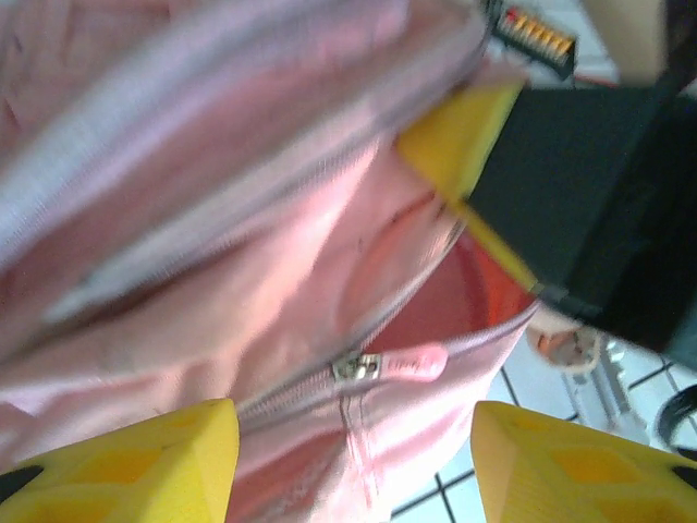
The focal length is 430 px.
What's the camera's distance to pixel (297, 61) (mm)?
129
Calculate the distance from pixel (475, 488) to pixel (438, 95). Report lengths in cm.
33.0
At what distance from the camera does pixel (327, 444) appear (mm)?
160
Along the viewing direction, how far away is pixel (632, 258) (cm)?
10.9
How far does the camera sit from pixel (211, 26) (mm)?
116
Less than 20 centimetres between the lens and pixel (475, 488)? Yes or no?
No.
